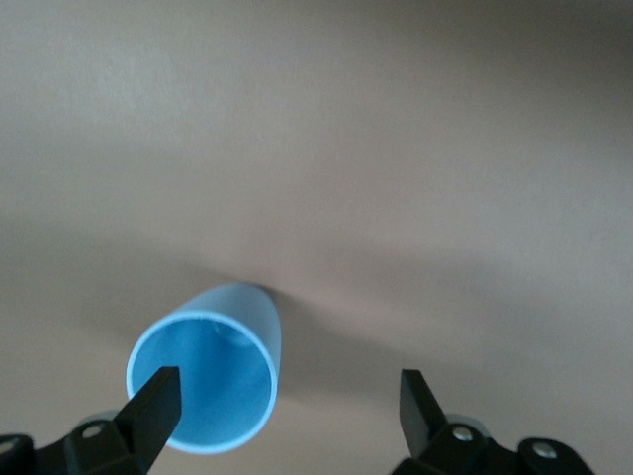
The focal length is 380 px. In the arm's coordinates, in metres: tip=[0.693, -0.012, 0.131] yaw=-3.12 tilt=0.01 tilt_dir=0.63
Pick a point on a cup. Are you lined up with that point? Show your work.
Cup: pixel (206, 369)
Going straight down, the gripper lands at: (304, 295)
Offset right in the picture ≈ -0.068 m
Offset up in the picture ≈ -0.043 m
Picture right, in the arm's axes = (cos(yaw), sin(yaw)) = (cos(-3.12), sin(-3.12)) = (-1.000, -0.022)
Picture up, in the arm's axes = (-sin(yaw), cos(yaw)) = (0.022, -1.000)
Move = offset right · picture right + offset up · picture up = -0.068 · (-1.000, -0.022) + (-0.043) · (0.022, -1.000) = (0.067, 0.044) m
Goal = tip + move = (0.693, -0.012) + (0.067, 0.044) = (0.760, 0.032) m
Distance to move = √(0.067² + 0.044²) = 0.080 m
Lined up (within 0.02 m)? 0.080 ≥ 0.02, so no
